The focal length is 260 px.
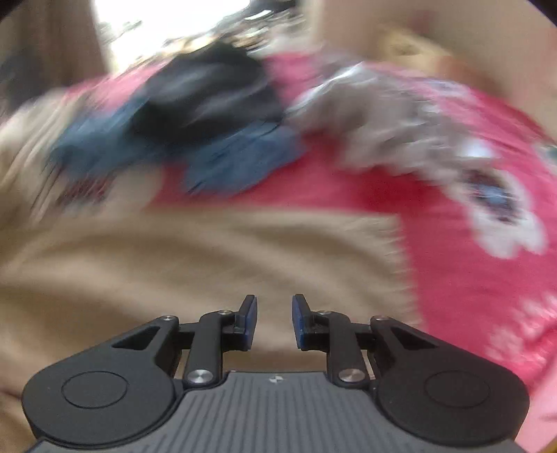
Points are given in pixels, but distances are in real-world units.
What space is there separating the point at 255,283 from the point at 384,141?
8.58 inches

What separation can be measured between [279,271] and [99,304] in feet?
0.526

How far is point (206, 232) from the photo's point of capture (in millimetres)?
230

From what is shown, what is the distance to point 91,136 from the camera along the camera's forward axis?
25.7cm

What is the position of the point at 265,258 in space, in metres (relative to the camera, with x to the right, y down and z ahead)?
(-0.010, 0.015, 0.217)

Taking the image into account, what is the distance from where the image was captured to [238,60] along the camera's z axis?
1.121ft

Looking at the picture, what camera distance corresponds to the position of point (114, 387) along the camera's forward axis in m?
0.046

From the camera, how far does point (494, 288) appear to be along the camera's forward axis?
0.683 feet

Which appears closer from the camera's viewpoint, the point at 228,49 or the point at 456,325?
the point at 456,325

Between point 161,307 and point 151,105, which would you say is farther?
point 151,105

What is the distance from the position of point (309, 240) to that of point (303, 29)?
1620 millimetres

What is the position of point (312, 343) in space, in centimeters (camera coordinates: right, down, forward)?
(1.3, 3.8, 8.9)

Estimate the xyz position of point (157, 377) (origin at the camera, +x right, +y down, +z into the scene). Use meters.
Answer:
(-0.030, 0.034, 0.053)

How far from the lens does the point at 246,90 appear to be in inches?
12.39

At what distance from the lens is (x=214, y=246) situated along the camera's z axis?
0.223 m

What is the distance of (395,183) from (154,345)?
29.3 cm

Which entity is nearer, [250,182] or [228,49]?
[250,182]

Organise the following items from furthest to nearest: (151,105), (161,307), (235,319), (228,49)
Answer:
1. (228,49)
2. (151,105)
3. (161,307)
4. (235,319)

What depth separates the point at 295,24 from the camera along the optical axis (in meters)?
1.240

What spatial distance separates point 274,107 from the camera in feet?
1.034

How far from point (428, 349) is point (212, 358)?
6.2cm

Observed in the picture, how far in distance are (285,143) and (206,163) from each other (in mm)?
90

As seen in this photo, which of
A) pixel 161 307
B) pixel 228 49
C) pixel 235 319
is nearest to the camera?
pixel 235 319
